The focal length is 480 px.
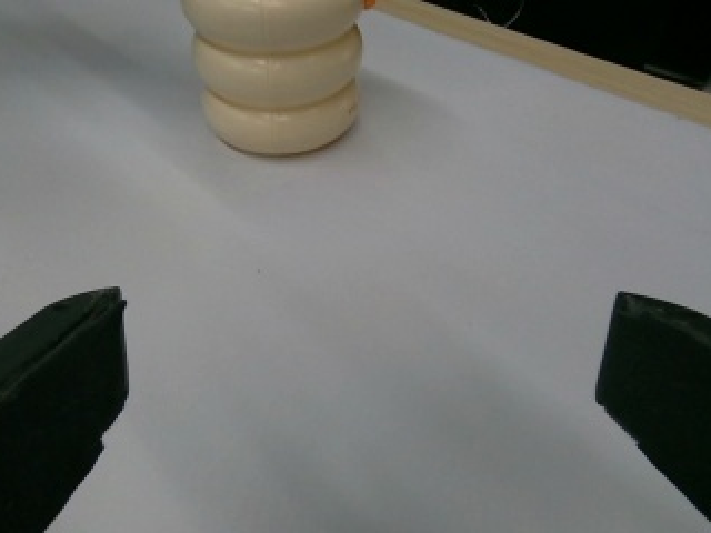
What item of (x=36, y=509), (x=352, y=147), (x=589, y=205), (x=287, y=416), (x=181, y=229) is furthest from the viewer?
(x=352, y=147)

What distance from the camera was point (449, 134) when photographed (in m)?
0.325

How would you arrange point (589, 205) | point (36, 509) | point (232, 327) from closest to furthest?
point (36, 509) < point (232, 327) < point (589, 205)

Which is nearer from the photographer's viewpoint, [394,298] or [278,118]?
[394,298]

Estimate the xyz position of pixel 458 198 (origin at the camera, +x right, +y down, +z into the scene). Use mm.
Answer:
(58, -39, 281)

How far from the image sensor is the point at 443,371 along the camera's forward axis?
207 millimetres

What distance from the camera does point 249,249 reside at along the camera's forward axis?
0.248m

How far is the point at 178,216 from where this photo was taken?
26.3 centimetres

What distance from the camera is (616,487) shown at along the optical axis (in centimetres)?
17.9

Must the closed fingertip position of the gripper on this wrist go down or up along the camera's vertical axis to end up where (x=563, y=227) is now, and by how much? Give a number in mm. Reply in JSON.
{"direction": "up", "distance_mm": 27}

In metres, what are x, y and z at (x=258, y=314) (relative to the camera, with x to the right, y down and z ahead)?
(-0.045, 0.022, 0.222)

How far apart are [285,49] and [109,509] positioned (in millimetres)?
222

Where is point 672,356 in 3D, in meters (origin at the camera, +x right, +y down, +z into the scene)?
(0.049, 0.014, 0.079)

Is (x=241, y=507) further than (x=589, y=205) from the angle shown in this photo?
No

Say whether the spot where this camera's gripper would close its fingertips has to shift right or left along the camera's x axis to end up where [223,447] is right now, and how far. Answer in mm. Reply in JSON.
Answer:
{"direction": "left", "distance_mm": 49}

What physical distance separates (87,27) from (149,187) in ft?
0.864

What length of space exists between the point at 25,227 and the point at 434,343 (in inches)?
8.97

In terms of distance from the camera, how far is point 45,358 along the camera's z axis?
62 millimetres

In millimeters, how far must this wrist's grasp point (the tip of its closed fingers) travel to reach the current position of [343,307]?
115

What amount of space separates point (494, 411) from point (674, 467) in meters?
0.118

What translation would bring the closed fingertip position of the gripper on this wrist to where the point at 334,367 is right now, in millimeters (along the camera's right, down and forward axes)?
(-8, 37, 93)

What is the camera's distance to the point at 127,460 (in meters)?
0.175

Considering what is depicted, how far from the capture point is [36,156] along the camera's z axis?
296 mm

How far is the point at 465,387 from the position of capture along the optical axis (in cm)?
20.3

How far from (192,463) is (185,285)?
0.088 metres

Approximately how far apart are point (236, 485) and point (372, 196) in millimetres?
170

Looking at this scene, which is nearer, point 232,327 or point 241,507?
point 241,507
